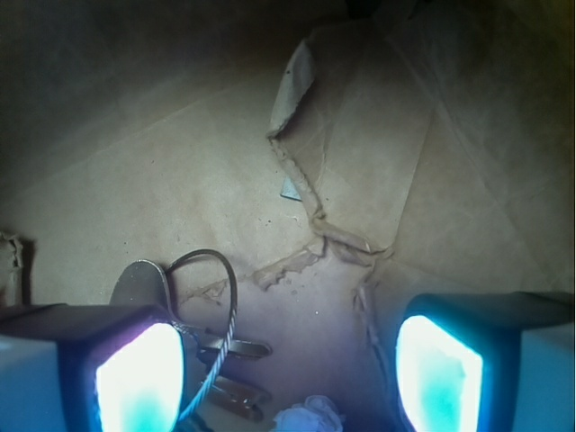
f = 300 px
Can you tell how far the point at <378, 267> is from the camera? 0.088 metres
whats closer to the camera the point at <380, 409> or the point at <179, 102> the point at <380, 409>
depth of the point at <283, 304> 0.089 metres
Need depth of the point at <51, 83> from the camera. 0.097 metres
What's the 3D distance the point at <179, 102> to the point at <380, 409>? 0.117 metres
